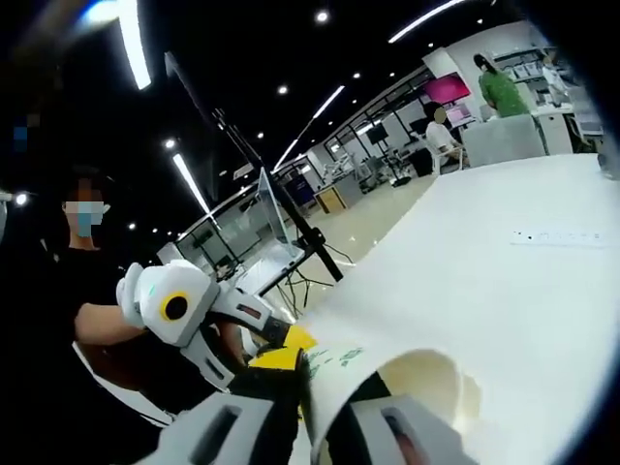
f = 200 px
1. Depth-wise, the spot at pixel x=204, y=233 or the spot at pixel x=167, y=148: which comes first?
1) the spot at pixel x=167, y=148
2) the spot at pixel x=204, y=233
1)
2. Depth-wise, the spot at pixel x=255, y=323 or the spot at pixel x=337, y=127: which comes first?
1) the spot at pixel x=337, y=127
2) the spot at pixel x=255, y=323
2)
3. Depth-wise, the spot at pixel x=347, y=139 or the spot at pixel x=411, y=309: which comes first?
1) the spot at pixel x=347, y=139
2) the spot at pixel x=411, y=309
2)
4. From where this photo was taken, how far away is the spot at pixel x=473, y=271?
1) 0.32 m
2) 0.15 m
1)
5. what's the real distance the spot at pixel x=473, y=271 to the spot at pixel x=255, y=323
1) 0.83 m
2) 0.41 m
2)
